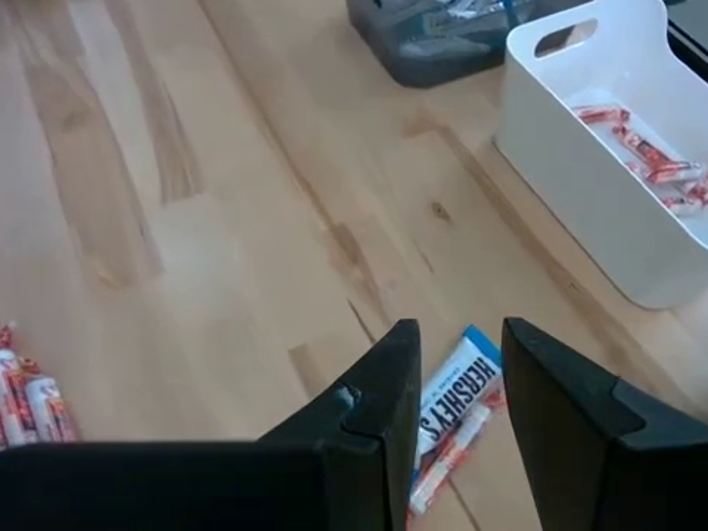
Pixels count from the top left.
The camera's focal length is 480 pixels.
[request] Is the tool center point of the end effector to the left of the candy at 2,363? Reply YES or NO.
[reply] NO
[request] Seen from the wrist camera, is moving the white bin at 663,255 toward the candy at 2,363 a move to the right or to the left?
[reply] Left
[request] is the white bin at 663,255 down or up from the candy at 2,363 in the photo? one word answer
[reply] Up
